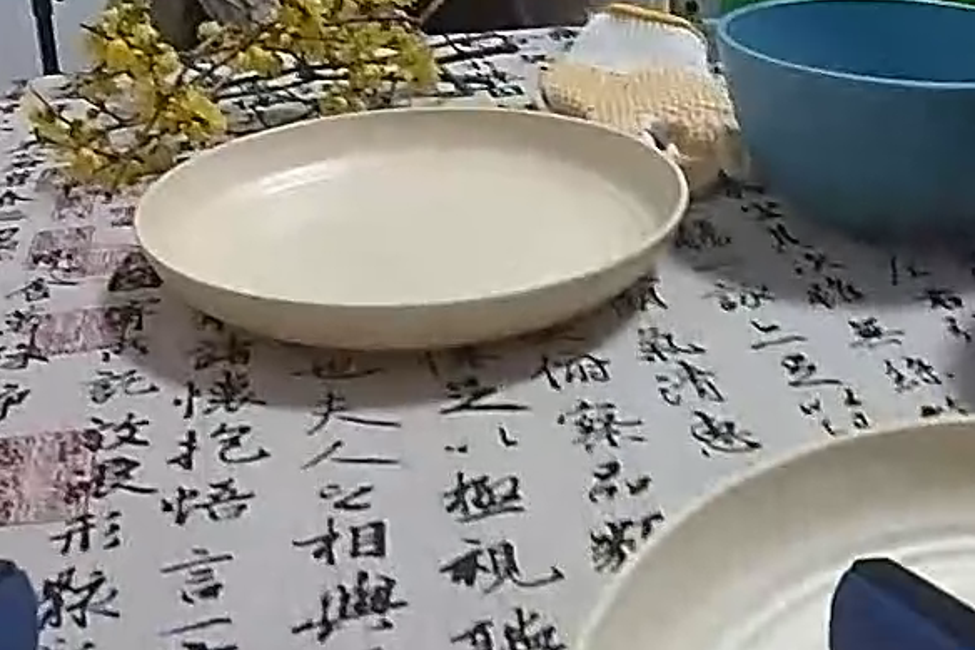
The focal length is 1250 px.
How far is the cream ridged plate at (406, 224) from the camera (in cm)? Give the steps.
True span ≈ 19.5 cm
Opposite edges: (144, 251), (684, 206)
Apparent span = √((684 − 144)² + (251 − 206)²) = 542 px
Depth = focal length × true span / apparent span = 1250 × 19.5 / 542 = 45.0 cm
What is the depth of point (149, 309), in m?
0.438
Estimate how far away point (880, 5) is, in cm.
52.4
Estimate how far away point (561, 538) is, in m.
0.304
